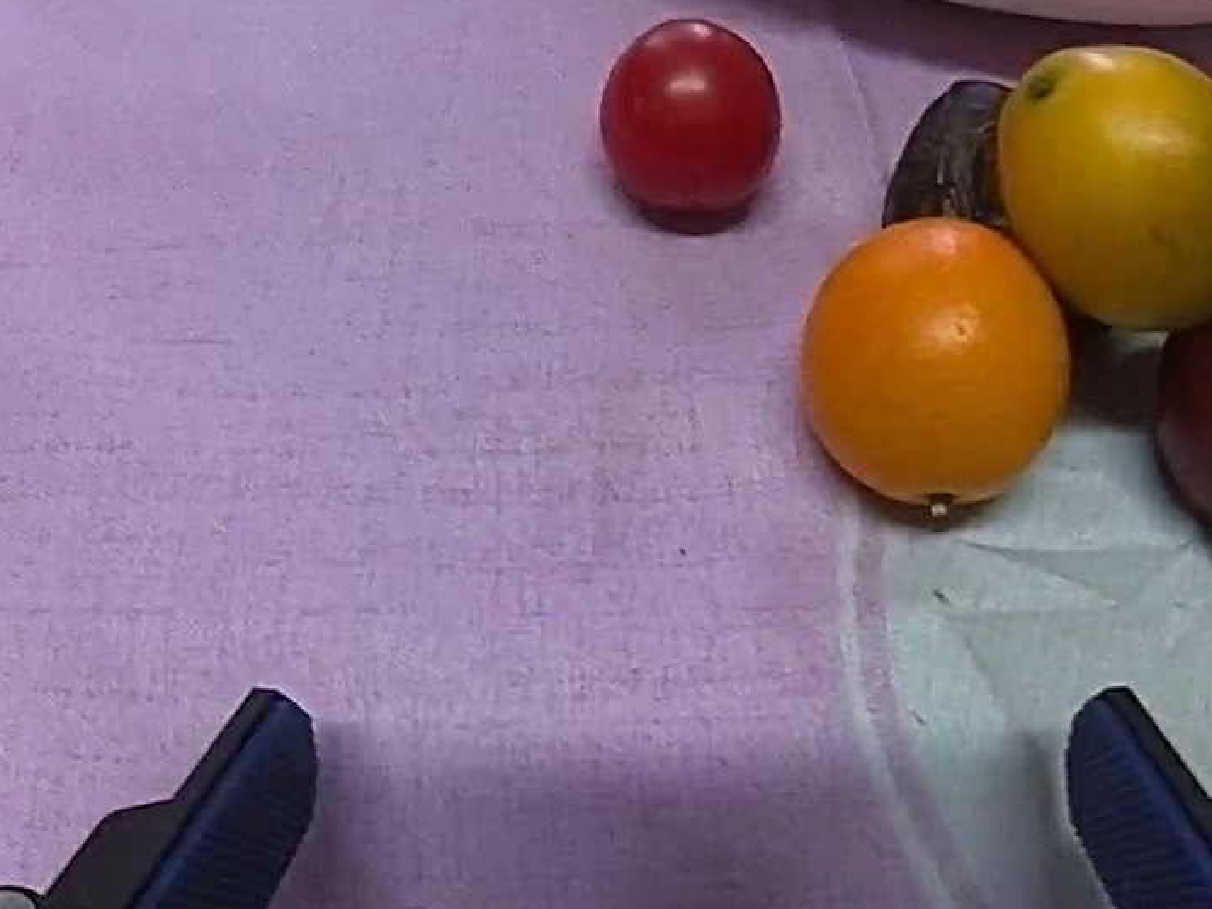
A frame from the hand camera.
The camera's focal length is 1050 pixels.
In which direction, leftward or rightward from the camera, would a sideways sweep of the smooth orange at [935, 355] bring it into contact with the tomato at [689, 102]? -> leftward
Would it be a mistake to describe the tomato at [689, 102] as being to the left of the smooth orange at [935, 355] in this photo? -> no
